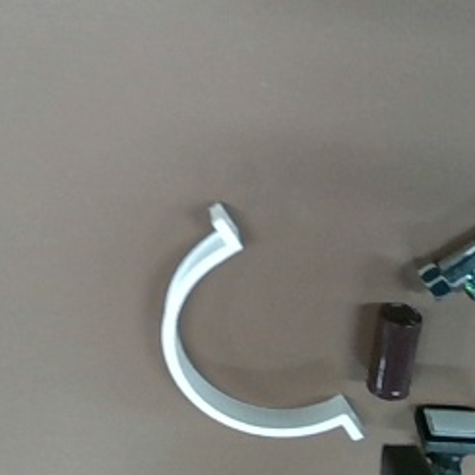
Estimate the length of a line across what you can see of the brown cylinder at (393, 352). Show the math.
Actual size: about 6.8 cm
Edges: (386, 399), (402, 303)
Size in pixels = sqrt((402 - 386)^2 + (399 - 303)^2) = 97 px
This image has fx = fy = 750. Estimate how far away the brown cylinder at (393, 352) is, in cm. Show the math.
Distance from the camera = focal length * actual size / size in pixels = 750 * 6.8 / 97 = 52.6 cm
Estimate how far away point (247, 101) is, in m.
0.471
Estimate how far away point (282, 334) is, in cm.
53.1
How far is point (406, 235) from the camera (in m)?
0.502
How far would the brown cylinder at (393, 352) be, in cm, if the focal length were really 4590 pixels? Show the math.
Distance from the camera = focal length * actual size / size in pixels = 4590 * 6.8 / 97 = 321.8 cm
